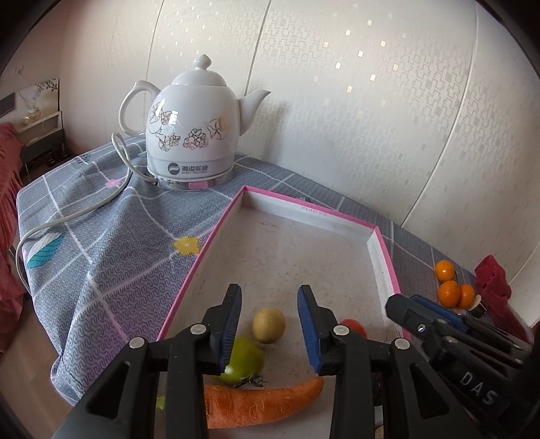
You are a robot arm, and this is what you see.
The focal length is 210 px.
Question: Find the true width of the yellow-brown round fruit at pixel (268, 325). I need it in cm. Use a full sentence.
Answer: Edge to edge, the yellow-brown round fruit at pixel (268, 325) spans 2.3 cm.

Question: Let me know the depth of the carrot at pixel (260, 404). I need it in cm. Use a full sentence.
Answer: The carrot at pixel (260, 404) has a depth from the camera of 9.1 cm.

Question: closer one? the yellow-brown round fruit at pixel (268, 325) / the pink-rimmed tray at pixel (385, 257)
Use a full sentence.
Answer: Of the yellow-brown round fruit at pixel (268, 325) and the pink-rimmed tray at pixel (385, 257), nearest the camera position is the yellow-brown round fruit.

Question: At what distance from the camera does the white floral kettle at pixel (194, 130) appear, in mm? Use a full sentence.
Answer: The white floral kettle at pixel (194, 130) sits 228 mm from the camera.

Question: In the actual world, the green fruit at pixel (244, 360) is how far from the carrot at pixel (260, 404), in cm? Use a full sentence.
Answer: The green fruit at pixel (244, 360) and the carrot at pixel (260, 404) are 3.0 cm apart.

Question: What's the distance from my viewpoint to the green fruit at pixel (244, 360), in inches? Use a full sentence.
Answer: The camera is separated from the green fruit at pixel (244, 360) by 4.2 in.

